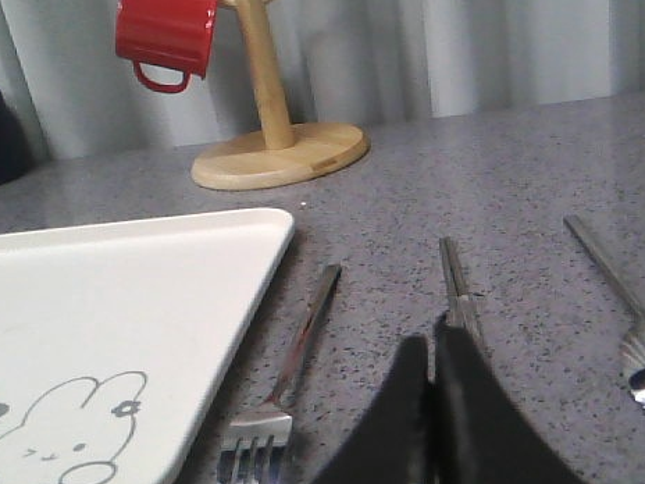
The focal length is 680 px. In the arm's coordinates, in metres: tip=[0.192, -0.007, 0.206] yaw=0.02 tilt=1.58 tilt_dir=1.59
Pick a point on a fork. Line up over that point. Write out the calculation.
Fork: at (256, 437)
Where the gripper would land: below the picture
Offset right in the picture ≈ -0.075 m
Offset up in the picture ≈ 0.101 m
Picture right, in the arm's axes = (cos(yaw), sin(yaw)) = (cos(0.02), sin(0.02)) = (1.000, 0.020)
Picture up, in the arm's axes = (-sin(yaw), cos(yaw)) = (-0.020, 1.000)
Move = offset right · picture right + offset up · picture up = -0.075 · (1.000, 0.020) + 0.101 · (-0.020, 1.000) = (-0.077, 0.100) m
Goal = tip + move = (0.192, -0.007) + (-0.077, 0.100) = (0.115, 0.093) m
Length of the move = √((-0.077)² + 0.100²) = 0.126 m
Lined up before the move (within 0.02 m)? 0.126 ≥ 0.02, so no
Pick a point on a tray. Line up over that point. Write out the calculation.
Tray: at (117, 321)
Where the gripper would land: below the picture
Offset right in the picture ≈ -0.176 m
Offset up in the picture ≈ 0.213 m
Picture right, in the arm's axes = (cos(yaw), sin(yaw)) = (cos(0.02), sin(0.02)) = (1.000, 0.020)
Picture up, in the arm's axes = (-sin(yaw), cos(yaw)) = (-0.020, 1.000)
Move = offset right · picture right + offset up · picture up = -0.176 · (1.000, 0.020) + 0.213 · (-0.020, 1.000) = (-0.180, 0.209) m
Goal = tip + move = (0.192, -0.007) + (-0.180, 0.209) = (0.012, 0.202) m
Length of the move = √((-0.180)² + 0.209²) = 0.276 m
Lined up before the move (within 0.02 m)? 0.276 ≥ 0.02, so no
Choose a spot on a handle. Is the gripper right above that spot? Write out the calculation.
Handle: at (294, 363)
Where the gripper would land: below the picture
Offset right in the picture ≈ -0.075 m
Offset up in the picture ≈ 0.160 m
Picture right, in the arm's axes = (cos(yaw), sin(yaw)) = (cos(0.02), sin(0.02)) = (1.000, 0.020)
Picture up, in the arm's axes = (-sin(yaw), cos(yaw)) = (-0.020, 1.000)
Move = offset right · picture right + offset up · picture up = -0.075 · (1.000, 0.020) + 0.160 · (-0.020, 1.000) = (-0.078, 0.159) m
Goal = tip + move = (0.192, -0.007) + (-0.078, 0.159) = (0.114, 0.152) m
Length of the move = √((-0.078)² + 0.159²) = 0.177 m
Lined up (within 0.02 m)? 0.177 ≥ 0.02, so no
